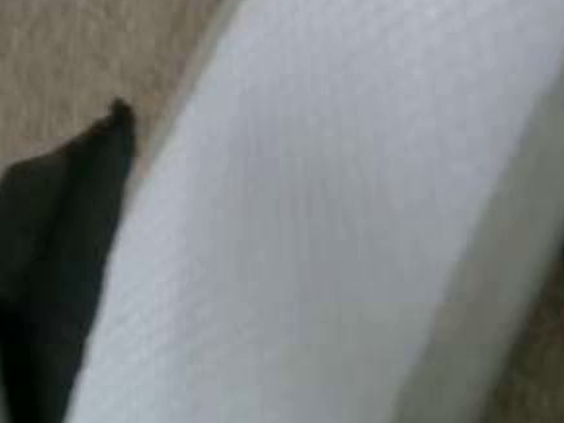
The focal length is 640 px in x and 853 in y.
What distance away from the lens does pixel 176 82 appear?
0.18m

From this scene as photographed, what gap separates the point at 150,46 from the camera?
192 millimetres

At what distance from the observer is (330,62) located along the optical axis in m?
0.15

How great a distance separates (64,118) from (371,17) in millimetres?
115

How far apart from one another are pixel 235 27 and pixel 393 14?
4.6 centimetres

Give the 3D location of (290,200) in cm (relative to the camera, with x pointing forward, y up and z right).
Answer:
(15.2, 0.2, 0.2)

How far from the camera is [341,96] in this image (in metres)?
0.15

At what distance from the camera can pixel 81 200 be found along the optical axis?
4.04 inches

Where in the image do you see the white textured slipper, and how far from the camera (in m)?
(385, 108), 0.140 m

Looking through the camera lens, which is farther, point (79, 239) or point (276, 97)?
point (276, 97)

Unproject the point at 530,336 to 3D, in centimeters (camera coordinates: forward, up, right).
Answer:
(12.8, -1.9, 5.0)

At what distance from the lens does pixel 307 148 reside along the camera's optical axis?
0.15 m

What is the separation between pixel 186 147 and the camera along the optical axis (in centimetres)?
17.2

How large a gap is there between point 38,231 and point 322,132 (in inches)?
2.94

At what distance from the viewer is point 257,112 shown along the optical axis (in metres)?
0.16
